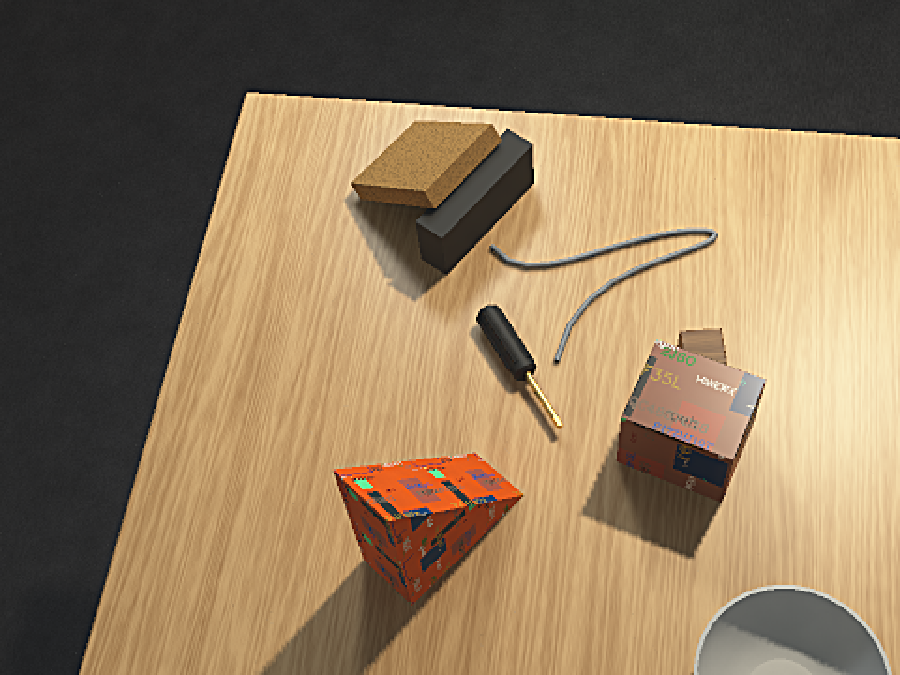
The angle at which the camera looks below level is 59 degrees.
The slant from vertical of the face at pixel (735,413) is 90 degrees.
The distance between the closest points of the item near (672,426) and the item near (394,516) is 83 millimeters.
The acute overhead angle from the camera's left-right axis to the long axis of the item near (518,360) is 63 degrees.
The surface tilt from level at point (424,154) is 34 degrees.
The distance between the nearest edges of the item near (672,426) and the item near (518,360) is 52 millimeters.
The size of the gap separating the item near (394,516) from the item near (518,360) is 61 millimeters.
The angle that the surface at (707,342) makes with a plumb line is 90 degrees.
